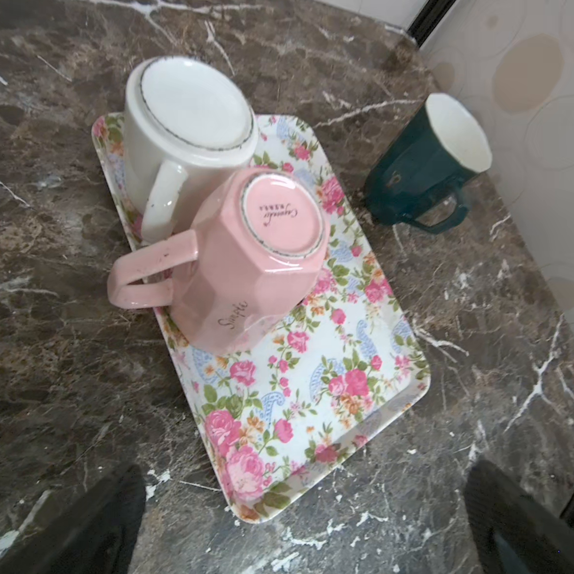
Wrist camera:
If the camera photo were rotated 180 degrees, which side of the pink faceted mug at x=247, y=258 would the dark teal mug at x=440, y=152 appear on: left or right?
(A) right
(B) left
B
If a text caption were centered exactly between the dark teal mug at x=440, y=152 and the pink faceted mug at x=247, y=258, on which side of the caption would the dark teal mug at x=440, y=152 be: right or left?
(A) right
(B) left
A
